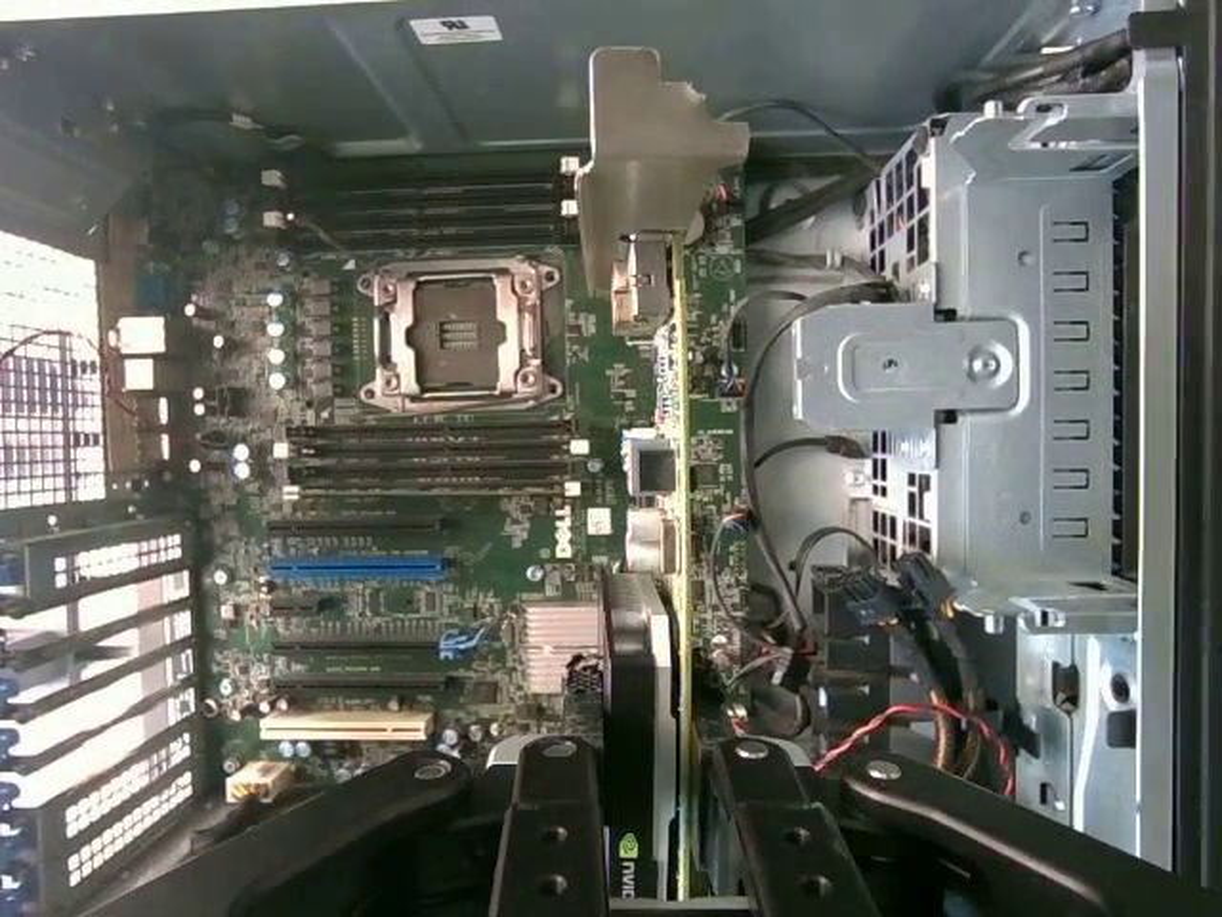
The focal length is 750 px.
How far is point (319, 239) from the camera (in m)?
0.378
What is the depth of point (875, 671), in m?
0.301
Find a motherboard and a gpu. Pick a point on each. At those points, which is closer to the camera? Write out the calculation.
Motherboard: pixel (461, 478), depth ≈ 38.0 cm
Gpu: pixel (650, 669), depth ≈ 12.4 cm
Comparison: 12.4 < 38.0
Answer: gpu
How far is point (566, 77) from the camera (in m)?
0.303
